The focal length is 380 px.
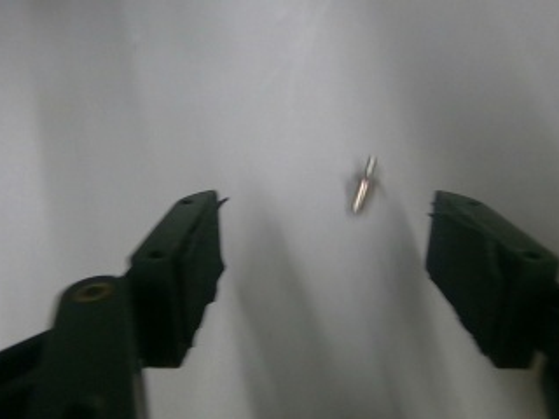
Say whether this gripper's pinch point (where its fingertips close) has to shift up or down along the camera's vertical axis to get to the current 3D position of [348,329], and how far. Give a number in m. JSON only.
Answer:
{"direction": "down", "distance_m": 0.030}

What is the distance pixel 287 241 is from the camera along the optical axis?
12.3 cm

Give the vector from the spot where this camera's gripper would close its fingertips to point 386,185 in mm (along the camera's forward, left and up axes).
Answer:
(10, -22, 14)

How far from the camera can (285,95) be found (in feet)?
0.44

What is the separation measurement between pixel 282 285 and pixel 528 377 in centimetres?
7.5

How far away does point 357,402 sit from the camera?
0.11 metres

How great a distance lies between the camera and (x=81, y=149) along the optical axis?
140mm

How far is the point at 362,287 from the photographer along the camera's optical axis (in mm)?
117

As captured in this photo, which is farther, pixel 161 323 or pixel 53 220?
pixel 53 220

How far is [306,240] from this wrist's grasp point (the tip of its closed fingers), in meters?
0.01

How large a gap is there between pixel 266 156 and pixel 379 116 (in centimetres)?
4.1

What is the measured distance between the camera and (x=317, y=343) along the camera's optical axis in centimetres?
11.5

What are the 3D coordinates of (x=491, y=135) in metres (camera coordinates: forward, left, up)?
(0.120, -0.069, 0.024)

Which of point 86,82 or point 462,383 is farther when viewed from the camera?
point 86,82

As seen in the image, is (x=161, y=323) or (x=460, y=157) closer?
(x=161, y=323)

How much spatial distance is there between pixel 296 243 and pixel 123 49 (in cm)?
10.0

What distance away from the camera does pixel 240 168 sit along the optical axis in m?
0.13

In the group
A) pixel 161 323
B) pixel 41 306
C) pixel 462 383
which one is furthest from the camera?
pixel 41 306

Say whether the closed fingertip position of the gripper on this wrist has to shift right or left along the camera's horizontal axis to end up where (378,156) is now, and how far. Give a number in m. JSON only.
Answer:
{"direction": "right", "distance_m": 0.019}

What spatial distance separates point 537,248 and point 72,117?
0.495 feet

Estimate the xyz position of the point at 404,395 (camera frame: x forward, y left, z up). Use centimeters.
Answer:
(10.9, -3.6, -5.4)

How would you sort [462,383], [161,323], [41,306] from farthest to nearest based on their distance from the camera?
[41,306], [462,383], [161,323]

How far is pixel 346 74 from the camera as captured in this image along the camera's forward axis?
13.2 cm

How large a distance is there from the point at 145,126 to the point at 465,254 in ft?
0.37

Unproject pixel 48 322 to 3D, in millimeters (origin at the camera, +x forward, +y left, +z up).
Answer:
(128, 76, -37)

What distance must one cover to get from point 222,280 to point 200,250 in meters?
0.05

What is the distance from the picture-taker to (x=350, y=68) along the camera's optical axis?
13.2 centimetres
